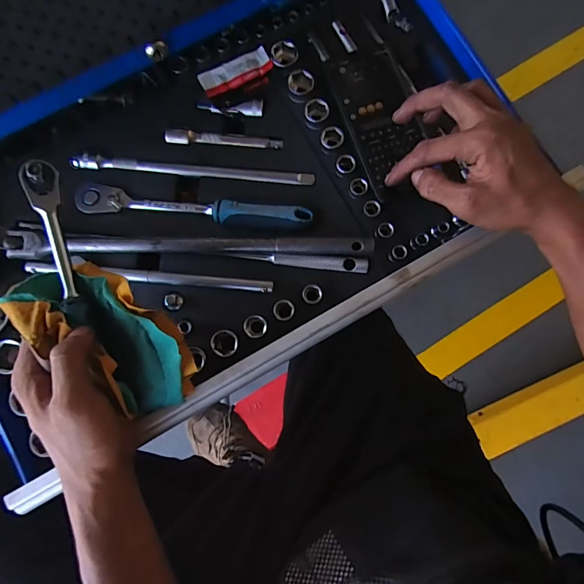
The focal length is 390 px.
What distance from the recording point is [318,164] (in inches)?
16.08

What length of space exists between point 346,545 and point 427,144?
364mm

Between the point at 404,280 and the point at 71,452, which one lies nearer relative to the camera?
the point at 71,452

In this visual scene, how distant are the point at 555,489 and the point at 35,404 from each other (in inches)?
56.93

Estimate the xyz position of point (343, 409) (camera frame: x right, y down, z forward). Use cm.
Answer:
(5.9, 13.6, 44.8)

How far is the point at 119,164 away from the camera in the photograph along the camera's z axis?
411 millimetres

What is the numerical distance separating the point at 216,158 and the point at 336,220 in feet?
0.476

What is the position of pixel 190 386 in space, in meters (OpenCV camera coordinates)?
(-0.089, 0.082, 0.338)

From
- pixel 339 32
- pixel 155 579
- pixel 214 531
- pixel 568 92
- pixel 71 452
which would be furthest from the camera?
pixel 568 92

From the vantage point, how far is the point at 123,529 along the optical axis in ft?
0.972

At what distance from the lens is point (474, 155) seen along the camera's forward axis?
321 millimetres

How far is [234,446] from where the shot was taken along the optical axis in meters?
0.684

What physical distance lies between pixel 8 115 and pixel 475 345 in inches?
51.88

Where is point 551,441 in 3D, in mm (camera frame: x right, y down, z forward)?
(794, 456, 1184)

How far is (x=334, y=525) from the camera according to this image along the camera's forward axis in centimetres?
36.7

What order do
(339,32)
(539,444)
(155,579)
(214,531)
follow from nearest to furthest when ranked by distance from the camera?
(155,579) < (214,531) < (339,32) < (539,444)

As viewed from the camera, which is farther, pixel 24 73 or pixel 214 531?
pixel 214 531

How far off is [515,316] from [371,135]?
40.72 inches

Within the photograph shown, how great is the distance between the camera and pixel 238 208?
392 millimetres

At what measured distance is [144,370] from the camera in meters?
0.304

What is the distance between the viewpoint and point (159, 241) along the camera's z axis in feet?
1.254

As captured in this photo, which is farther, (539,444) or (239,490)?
(539,444)

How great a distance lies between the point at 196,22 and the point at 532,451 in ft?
4.682
